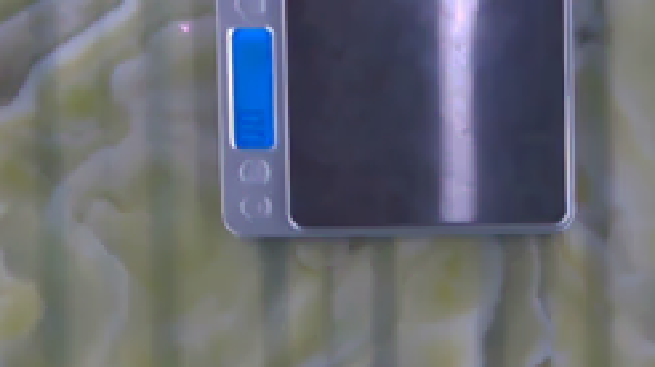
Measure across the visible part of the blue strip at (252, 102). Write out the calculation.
Actual size ≈ 4.2 cm
Edges: (250, 30), (254, 146)
Apparent size = √((254 - 250)² + (146 - 30)²) = 116 px
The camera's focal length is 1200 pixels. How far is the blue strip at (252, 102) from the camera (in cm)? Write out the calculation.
Distance = focal length · actual size / apparent size = 1200 · 4.2 / 116 = 43.4 cm
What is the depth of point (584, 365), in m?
0.448
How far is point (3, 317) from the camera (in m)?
0.444
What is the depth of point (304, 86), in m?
0.431
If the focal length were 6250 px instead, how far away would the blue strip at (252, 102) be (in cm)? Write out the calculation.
Distance = focal length · actual size / apparent size = 6250 · 4.2 / 116 = 226.3 cm
